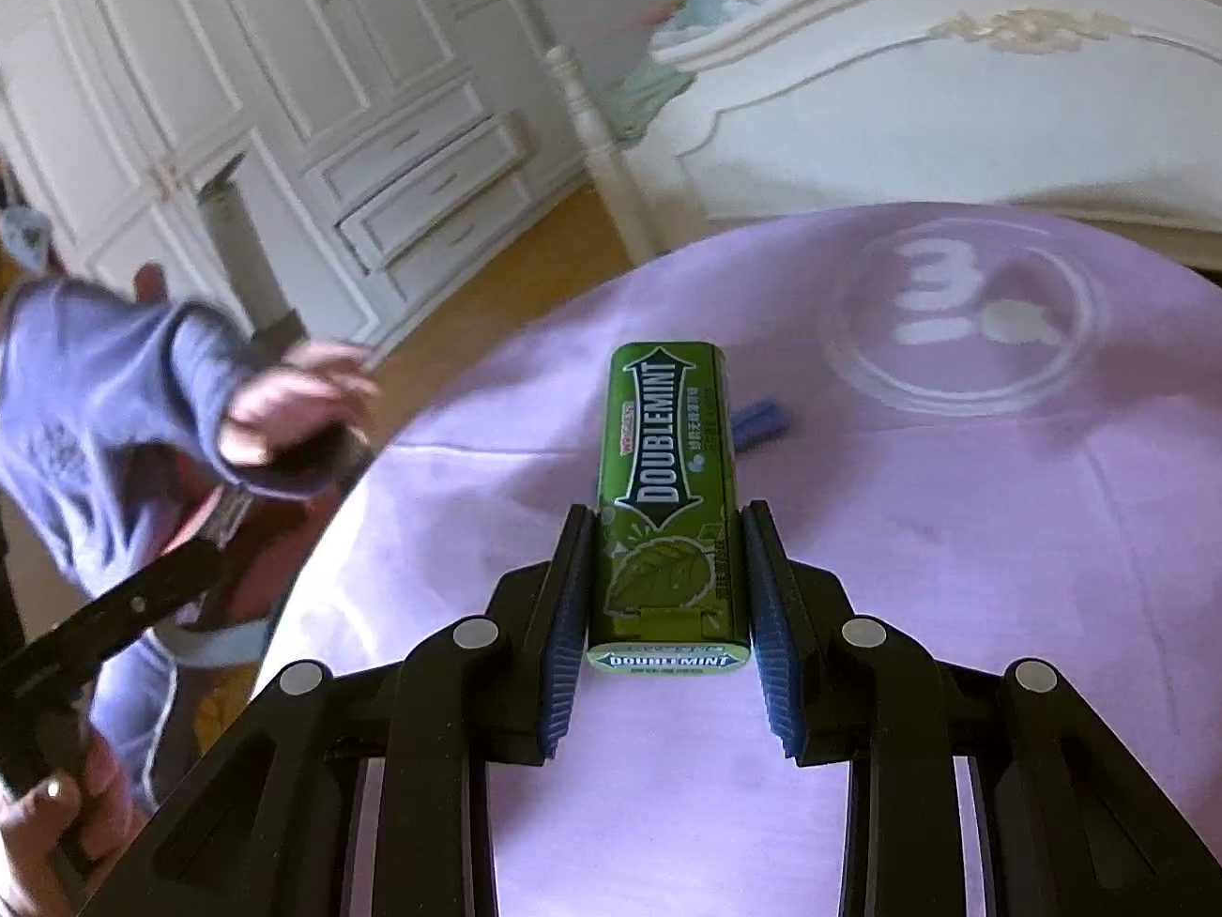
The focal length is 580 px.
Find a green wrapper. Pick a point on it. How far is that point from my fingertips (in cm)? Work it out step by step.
Where the fingertips would meet: pixel (664, 548), depth ≈ 12.9 cm
Green wrapper: pixel (668, 602), depth ≈ 10.1 cm
Ahead = object depth - fingertip depth = 10.1 - 12.9 = -2.8 cm
Right of the fingertips ≈ 0.1 cm
Down from the fingertips ≈ 0.2 cm
Total distance = sqrt(ahead^2 + right^2 + down^2) = sqrt((-2.8)^2 + 0.1^2 + 0.2^2) = 2.8 cm
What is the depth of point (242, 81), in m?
1.39
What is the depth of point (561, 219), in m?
2.35
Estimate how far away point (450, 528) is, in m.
0.30
